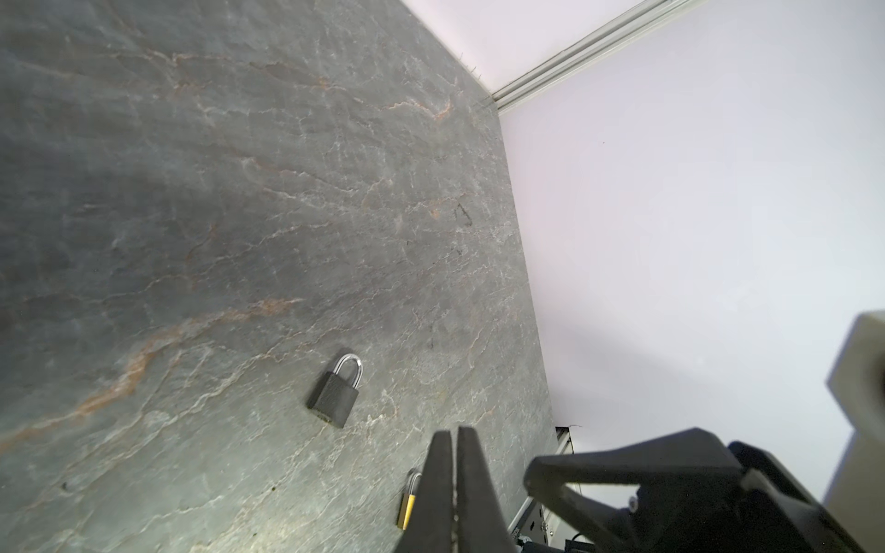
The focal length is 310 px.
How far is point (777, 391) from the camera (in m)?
0.498
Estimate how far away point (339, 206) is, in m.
0.290
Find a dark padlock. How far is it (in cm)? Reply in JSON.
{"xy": [333, 398], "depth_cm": 23.6}
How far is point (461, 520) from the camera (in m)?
0.063
